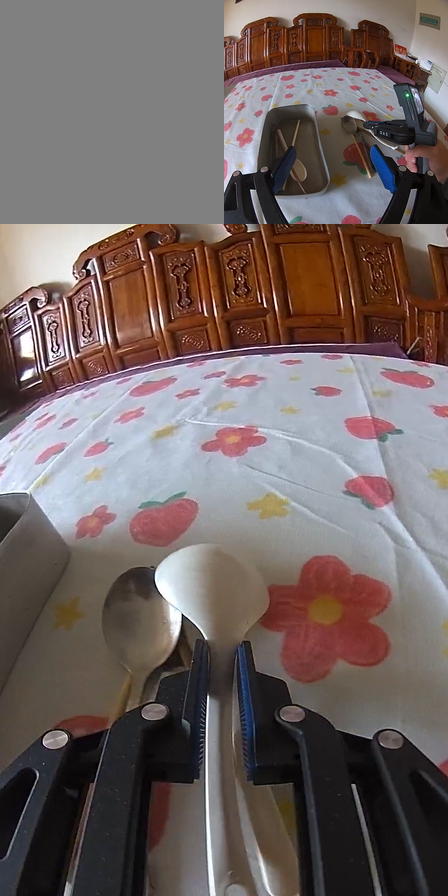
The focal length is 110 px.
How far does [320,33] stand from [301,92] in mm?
1055

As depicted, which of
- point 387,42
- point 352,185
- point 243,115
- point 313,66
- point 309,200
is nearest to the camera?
point 309,200

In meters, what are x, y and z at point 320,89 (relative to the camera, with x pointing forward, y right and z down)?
(0.443, -0.066, -0.092)

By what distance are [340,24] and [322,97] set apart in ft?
4.12

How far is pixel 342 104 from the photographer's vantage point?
0.38m

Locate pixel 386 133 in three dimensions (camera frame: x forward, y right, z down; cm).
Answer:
(17.8, 9.0, 3.7)

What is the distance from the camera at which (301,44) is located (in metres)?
1.05

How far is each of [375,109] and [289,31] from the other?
1.28 meters

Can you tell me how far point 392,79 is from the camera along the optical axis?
93.7 cm

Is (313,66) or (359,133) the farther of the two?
(313,66)

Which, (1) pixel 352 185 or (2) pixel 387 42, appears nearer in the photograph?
(1) pixel 352 185

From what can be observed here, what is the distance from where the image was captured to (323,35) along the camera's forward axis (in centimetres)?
106.0

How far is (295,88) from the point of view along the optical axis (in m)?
0.44

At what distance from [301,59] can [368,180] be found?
1.30m

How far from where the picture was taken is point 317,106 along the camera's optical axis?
0.36m

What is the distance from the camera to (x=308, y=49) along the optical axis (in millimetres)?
1099

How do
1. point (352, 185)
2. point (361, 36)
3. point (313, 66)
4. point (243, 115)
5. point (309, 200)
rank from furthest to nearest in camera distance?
point (361, 36)
point (313, 66)
point (243, 115)
point (352, 185)
point (309, 200)

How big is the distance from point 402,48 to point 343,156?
1935 millimetres

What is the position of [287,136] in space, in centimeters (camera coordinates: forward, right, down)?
(25.2, -12.4, 6.1)

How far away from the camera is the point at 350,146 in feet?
0.82

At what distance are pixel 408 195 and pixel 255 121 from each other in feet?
1.26

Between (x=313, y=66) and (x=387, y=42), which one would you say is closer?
(x=313, y=66)

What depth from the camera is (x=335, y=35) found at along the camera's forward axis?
1097 millimetres
